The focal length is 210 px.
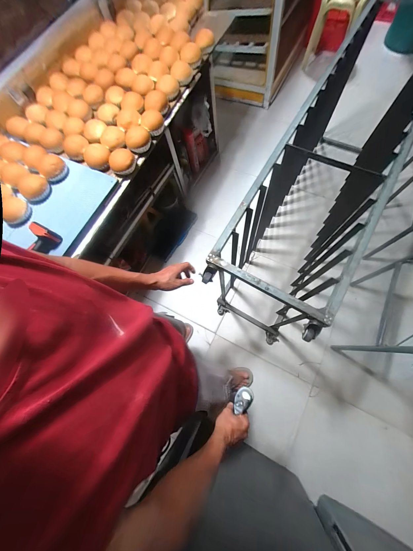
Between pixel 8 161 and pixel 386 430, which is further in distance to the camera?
pixel 386 430

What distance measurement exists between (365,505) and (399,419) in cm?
41.5

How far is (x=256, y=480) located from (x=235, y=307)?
0.851 m

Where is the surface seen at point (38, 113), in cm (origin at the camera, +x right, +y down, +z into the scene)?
(-74.1, -71.6, 93.4)

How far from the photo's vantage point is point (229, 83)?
178.1cm

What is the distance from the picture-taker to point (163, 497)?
29.7cm

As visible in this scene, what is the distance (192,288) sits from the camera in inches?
51.67

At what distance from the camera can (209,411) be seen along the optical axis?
22.83 inches

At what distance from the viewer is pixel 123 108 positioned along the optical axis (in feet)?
2.984

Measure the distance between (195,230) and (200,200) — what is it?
0.334 m

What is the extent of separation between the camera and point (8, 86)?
3.079 feet

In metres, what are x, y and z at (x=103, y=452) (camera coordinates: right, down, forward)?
(-0.081, 0.138, 0.165)

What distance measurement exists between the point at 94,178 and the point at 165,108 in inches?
16.09

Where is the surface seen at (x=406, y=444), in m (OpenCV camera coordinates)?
(0.975, 0.824, 1.030)

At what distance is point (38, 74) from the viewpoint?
964 millimetres

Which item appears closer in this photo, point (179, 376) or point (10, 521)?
point (10, 521)

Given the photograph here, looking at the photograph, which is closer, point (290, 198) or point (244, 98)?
point (290, 198)

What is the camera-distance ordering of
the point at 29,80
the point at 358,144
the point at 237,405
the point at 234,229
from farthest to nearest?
the point at 358,144
the point at 29,80
the point at 234,229
the point at 237,405

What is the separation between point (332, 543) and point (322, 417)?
0.419m

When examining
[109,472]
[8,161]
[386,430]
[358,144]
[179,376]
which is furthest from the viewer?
[358,144]

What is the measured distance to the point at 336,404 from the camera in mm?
1098

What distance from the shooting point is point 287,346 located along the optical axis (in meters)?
1.220

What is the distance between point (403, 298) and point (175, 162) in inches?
61.17
